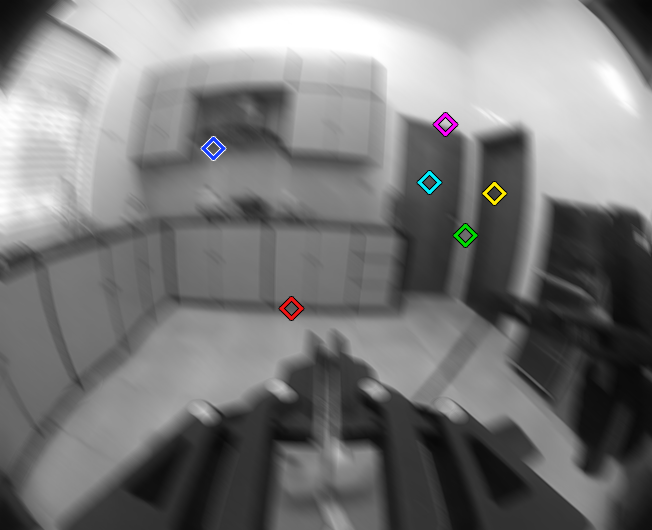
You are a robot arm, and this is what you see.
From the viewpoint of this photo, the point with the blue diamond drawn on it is 2.11 meters away.
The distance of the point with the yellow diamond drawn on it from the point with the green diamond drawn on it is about 0.64 meters.
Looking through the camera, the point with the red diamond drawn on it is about 2.26 meters away.
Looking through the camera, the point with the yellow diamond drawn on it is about 2.28 meters away.
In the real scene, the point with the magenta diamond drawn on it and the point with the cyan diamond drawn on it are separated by 0.80 meters, point to point.
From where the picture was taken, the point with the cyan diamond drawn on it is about 2.51 meters away.
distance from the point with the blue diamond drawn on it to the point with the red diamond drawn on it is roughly 1.80 meters
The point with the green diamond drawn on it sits 2.66 meters from the camera.
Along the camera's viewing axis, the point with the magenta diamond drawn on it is 2.30 meters out.
